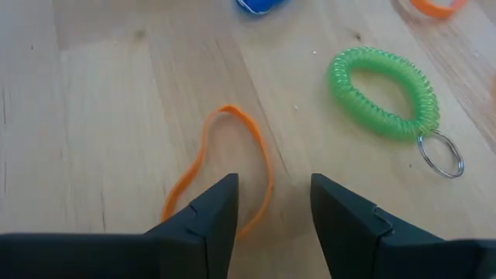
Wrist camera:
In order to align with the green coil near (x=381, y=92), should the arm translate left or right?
right
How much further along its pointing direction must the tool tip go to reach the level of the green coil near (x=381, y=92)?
about 0.022 meters
